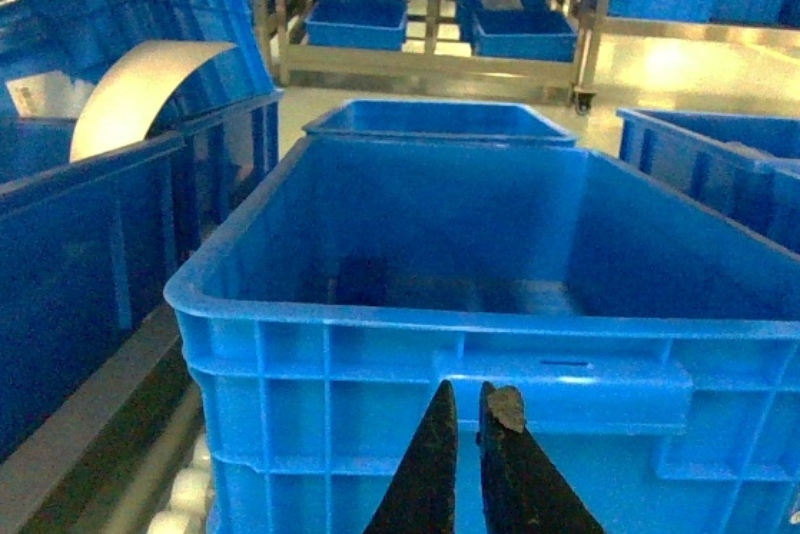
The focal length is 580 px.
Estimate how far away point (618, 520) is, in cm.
27.7
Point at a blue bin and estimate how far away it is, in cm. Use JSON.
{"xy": [684, 357], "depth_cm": 23.6}
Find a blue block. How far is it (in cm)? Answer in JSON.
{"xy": [424, 120], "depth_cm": 104.1}
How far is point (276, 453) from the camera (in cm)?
24.8
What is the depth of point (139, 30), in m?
0.613
